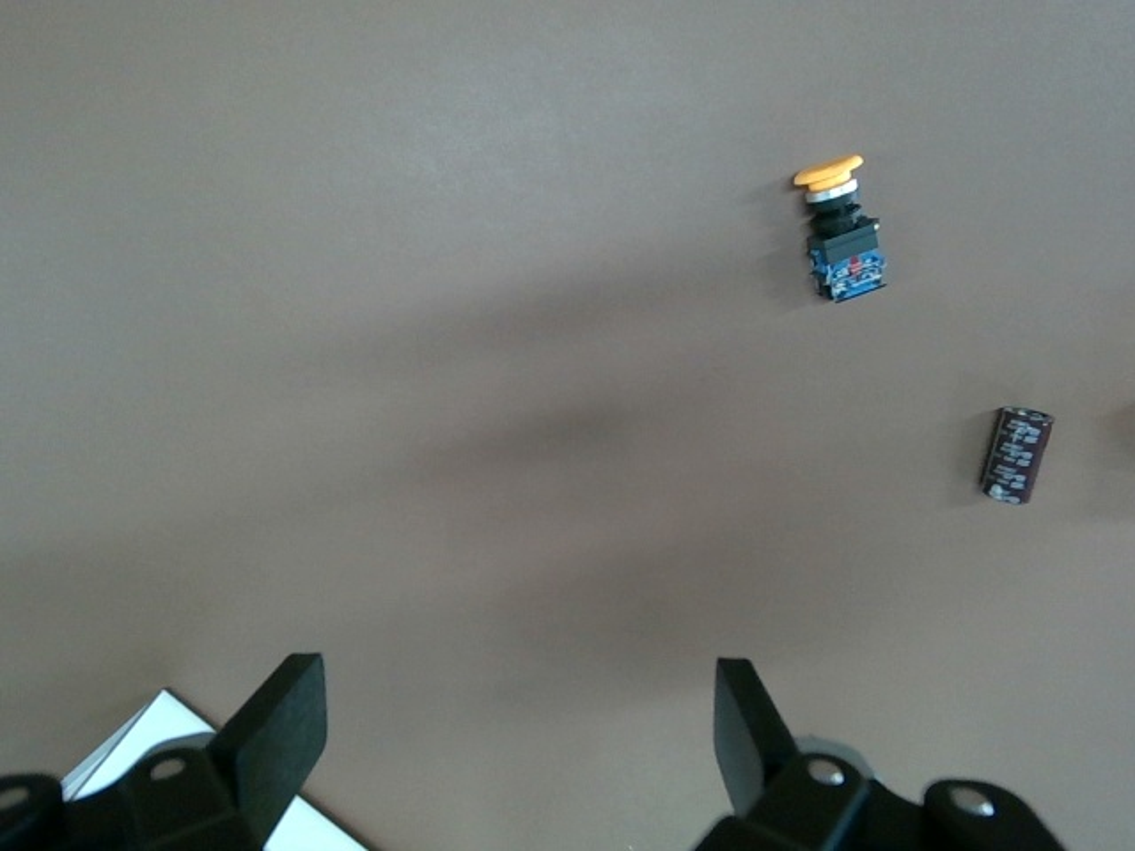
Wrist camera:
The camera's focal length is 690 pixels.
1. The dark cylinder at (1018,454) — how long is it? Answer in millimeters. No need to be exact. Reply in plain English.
The maximum extent of the dark cylinder at (1018,454) is roughly 66 mm.
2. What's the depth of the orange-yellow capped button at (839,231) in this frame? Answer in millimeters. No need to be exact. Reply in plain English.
From the lens, the orange-yellow capped button at (839,231) is about 408 mm away.
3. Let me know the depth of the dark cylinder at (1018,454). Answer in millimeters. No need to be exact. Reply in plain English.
Along the camera's viewing axis, the dark cylinder at (1018,454) is 458 mm out.
